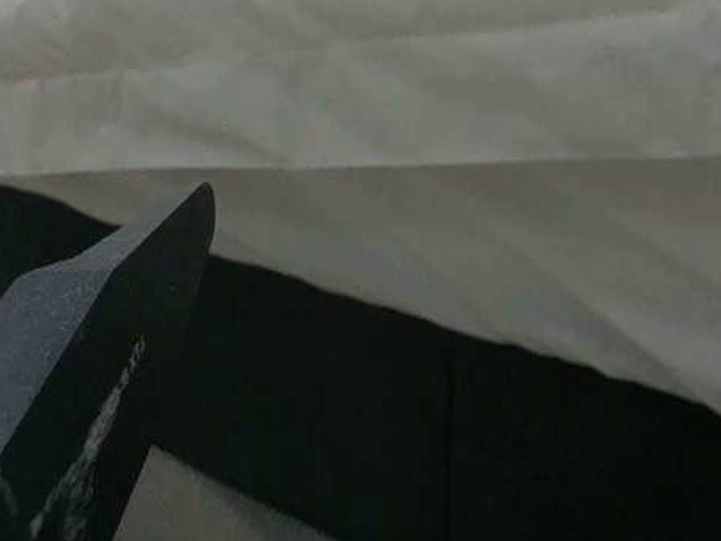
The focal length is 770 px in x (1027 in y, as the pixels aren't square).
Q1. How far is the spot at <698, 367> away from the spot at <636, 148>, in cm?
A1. About 9.0 cm, straight-line.

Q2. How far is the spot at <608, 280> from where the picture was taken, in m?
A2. Estimated at 0.310 m.

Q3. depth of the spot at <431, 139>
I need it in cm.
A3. I'd estimate 29.4 cm.

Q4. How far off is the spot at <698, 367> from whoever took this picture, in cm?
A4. I'd say 30.2 cm.

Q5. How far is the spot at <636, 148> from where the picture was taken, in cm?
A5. Somewhere near 25.3 cm.

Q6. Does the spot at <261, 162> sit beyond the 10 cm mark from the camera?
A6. Yes.

